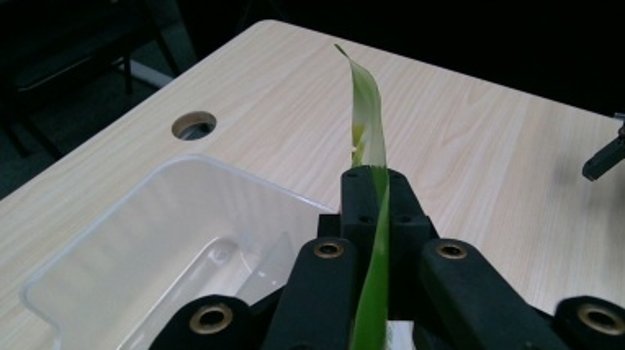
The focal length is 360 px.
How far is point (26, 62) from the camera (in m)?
0.86
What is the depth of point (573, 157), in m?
0.38
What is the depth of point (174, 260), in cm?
28.0
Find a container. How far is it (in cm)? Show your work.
Pixel: (123, 237)
Endpoints: (53, 333), (280, 187)
Span in the image = sqrt((280 - 53)^2 + (333 - 187)^2) = 270 px
True span ≈ 15.7 cm
Depth = focal length * true span / span in the image = 360 * 15.7 / 270 = 20.9 cm
